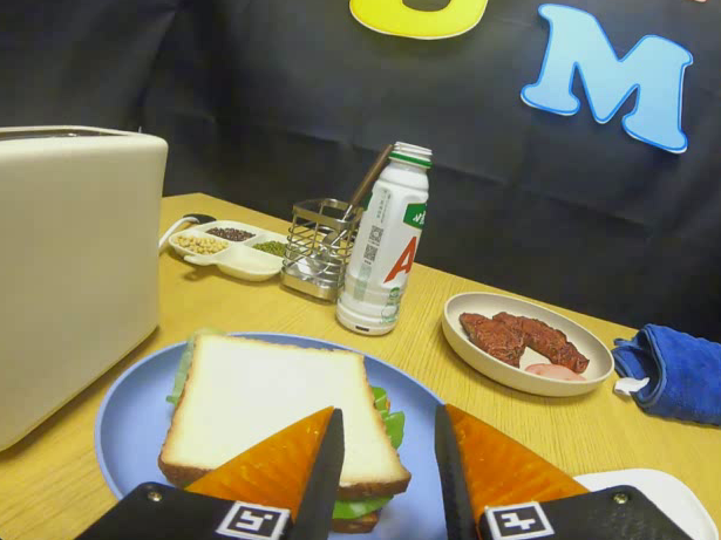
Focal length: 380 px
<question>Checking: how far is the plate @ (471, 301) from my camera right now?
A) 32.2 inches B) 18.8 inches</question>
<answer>B)</answer>
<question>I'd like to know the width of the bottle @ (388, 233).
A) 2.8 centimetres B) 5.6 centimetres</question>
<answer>B)</answer>
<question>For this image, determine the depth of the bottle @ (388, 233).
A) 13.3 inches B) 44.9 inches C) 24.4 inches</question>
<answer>A)</answer>
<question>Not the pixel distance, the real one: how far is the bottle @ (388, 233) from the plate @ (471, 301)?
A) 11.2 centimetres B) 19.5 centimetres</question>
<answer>B)</answer>
